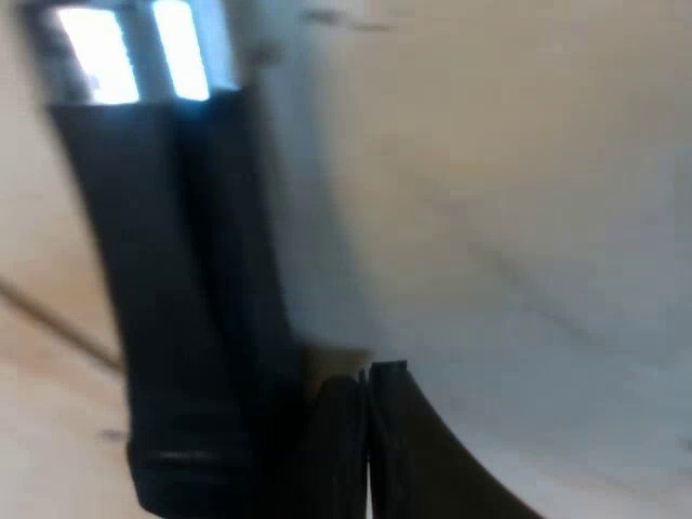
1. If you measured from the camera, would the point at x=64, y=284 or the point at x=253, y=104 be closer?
point at x=253, y=104
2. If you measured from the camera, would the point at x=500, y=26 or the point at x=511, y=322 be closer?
point at x=500, y=26
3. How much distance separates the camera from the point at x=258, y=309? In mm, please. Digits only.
100
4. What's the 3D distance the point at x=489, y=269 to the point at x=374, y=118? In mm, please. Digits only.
30
